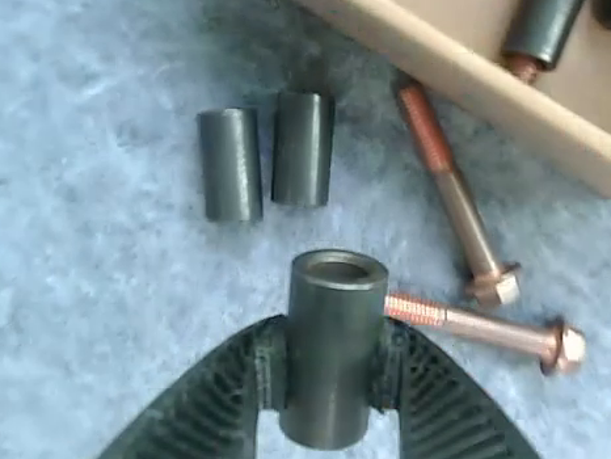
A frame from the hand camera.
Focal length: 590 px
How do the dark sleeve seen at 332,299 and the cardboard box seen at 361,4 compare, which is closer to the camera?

The dark sleeve is closer to the camera.

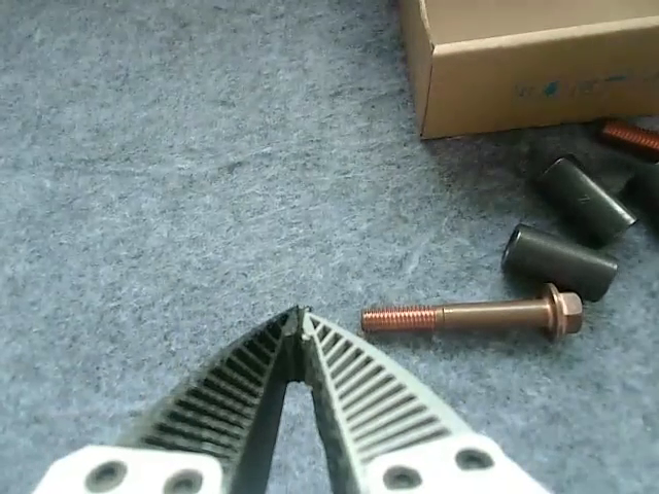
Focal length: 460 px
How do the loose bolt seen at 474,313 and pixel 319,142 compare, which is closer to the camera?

The loose bolt seen at 474,313 is closer to the camera.

